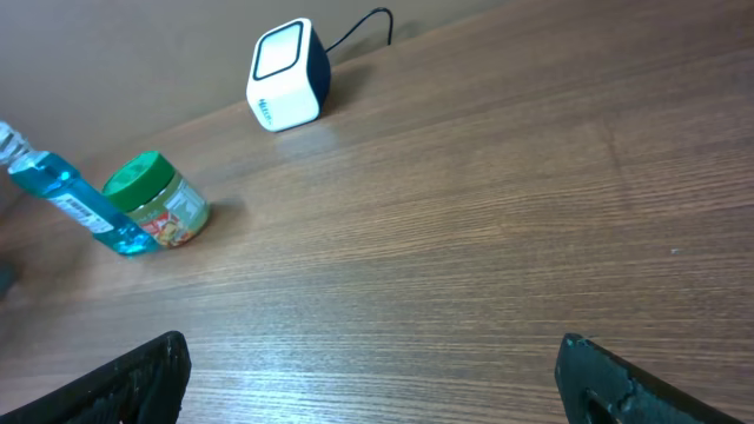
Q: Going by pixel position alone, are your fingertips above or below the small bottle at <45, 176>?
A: below
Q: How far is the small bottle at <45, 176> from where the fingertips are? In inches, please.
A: roughly 16.3 inches
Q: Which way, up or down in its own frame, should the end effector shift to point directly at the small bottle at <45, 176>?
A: down
